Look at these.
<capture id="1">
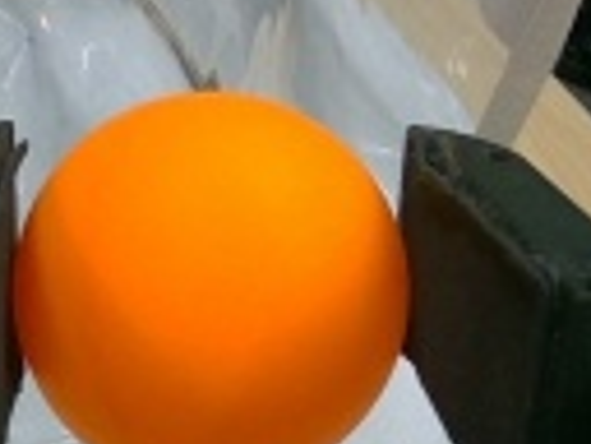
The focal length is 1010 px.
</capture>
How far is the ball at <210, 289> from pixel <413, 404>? 28.0 centimetres.
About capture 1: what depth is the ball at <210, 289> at 8.7 centimetres.
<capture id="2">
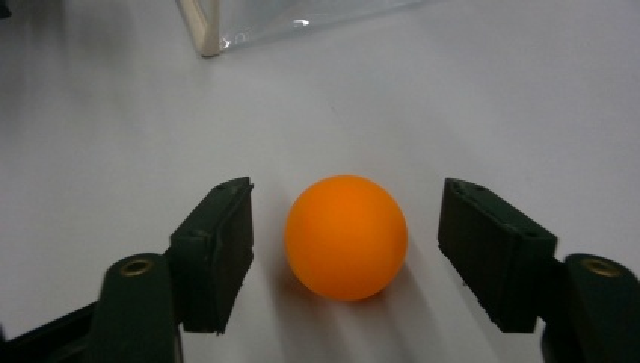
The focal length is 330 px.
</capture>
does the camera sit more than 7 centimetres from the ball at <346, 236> Yes.
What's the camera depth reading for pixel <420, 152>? 14.5 centimetres.
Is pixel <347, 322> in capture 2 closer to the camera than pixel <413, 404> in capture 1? Yes.
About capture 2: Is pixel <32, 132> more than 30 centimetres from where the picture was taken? No.
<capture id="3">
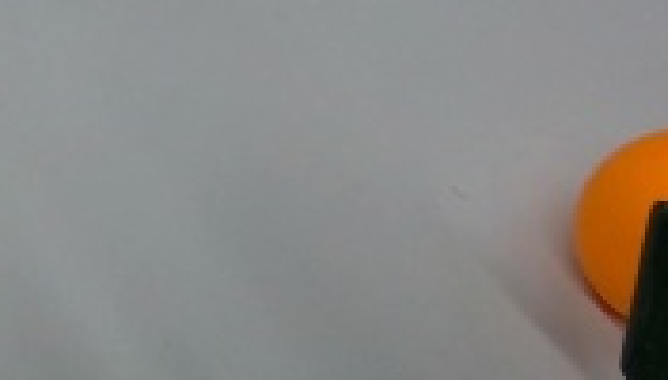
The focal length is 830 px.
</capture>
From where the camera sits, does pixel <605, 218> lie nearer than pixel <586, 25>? Yes.
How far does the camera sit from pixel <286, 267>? 17.6 centimetres.
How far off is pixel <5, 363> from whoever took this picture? 15.3 centimetres.
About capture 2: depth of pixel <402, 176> 13.9 centimetres.
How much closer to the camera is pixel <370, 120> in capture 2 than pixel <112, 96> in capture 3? 4.0 centimetres.
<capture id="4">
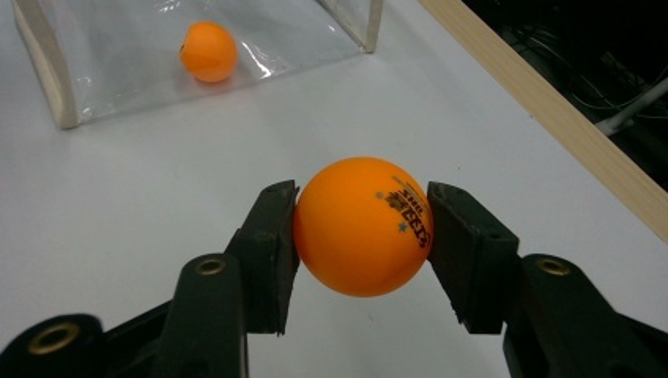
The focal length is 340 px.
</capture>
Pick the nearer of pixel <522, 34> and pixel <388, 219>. Pixel <388, 219>.
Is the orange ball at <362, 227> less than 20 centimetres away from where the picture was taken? Yes.
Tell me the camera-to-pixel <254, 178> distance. 22.3 centimetres.
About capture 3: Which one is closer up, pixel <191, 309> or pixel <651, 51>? Pixel <191, 309>.
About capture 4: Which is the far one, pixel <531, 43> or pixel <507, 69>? Pixel <531, 43>.
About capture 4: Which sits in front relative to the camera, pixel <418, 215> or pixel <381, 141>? Pixel <418, 215>.
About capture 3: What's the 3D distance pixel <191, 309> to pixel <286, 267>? 2.3 centimetres.
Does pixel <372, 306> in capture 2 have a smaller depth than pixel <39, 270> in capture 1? No.
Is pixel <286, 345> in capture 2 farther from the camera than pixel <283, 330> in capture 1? Yes.
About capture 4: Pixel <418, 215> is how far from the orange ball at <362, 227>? 1.5 centimetres.
